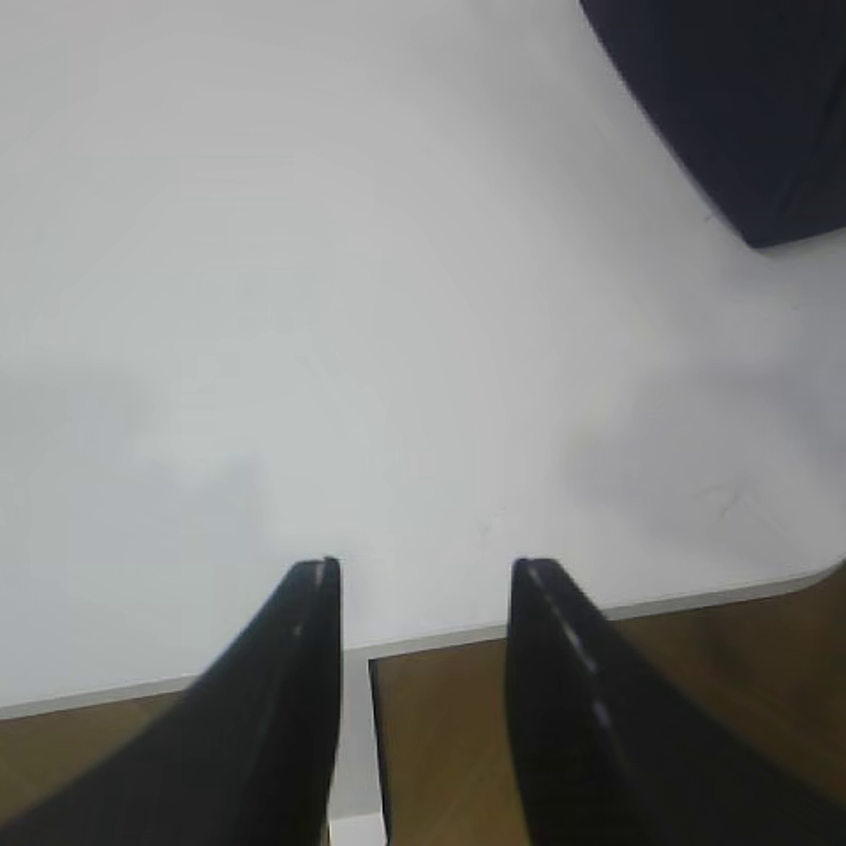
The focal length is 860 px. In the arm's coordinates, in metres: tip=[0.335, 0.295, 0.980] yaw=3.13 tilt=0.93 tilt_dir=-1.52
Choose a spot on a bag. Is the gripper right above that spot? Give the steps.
Bag: at (795, 104)
Going straight down, the gripper lands at: (458, 805)
Gap right in the image ~ 0.121 m
Gap up in the image ~ 0.211 m
Image right, in the arm's axes = (cos(yaw), sin(yaw)) = (cos(3.13), sin(3.13)) = (-1.000, 0.012)
Image up, in the arm's axes = (-sin(yaw), cos(yaw)) = (-0.012, -1.000)
Move = gap right * image right + gap up * image up = 0.121 * (-1.000, 0.012) + 0.211 * (-0.012, -1.000) = (-0.124, -0.210) m
Goal = tip + move = (0.335, 0.295) + (-0.124, -0.210) = (0.211, 0.085) m
Distance to move = sqrt((-0.124)**2 + (-0.210)**2) = 0.244 m
Lined up (within 0.02 m)? 0.244 >= 0.02, so no
